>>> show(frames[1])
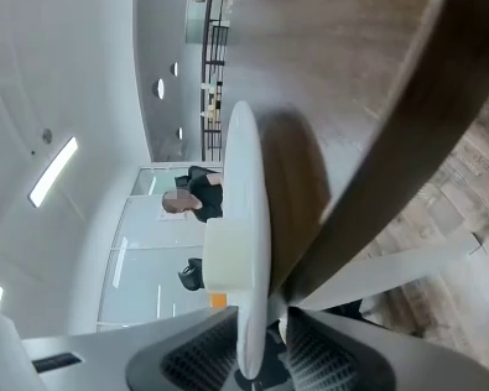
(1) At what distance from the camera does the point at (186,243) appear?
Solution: 2.79 m
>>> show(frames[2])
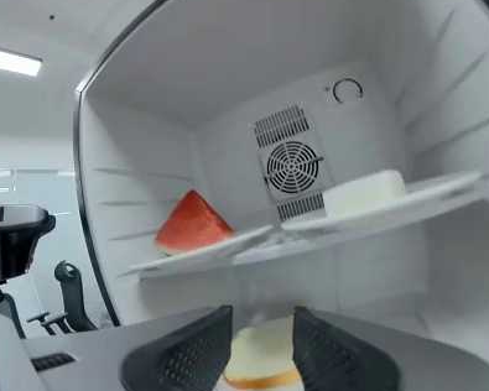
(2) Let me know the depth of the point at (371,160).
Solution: 0.24 m
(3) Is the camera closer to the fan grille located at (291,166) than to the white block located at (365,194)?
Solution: no
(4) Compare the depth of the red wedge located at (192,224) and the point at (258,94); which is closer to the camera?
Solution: the red wedge located at (192,224)
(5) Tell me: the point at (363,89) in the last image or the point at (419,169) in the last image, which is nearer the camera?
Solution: the point at (419,169) in the last image
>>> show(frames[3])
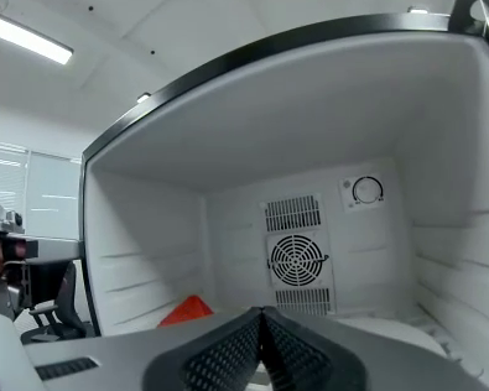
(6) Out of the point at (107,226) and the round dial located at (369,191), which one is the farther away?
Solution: the round dial located at (369,191)
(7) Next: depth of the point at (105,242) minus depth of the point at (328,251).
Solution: -0.06 m
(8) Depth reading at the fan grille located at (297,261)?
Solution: 0.27 m
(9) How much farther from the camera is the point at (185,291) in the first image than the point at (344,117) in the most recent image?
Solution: 2.10 m
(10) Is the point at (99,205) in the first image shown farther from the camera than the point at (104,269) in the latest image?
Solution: yes
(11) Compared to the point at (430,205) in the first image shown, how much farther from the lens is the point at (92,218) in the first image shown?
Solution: 2.33 m
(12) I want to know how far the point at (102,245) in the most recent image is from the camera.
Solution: 0.19 m
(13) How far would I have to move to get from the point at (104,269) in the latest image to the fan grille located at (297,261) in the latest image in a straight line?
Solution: 0.26 m
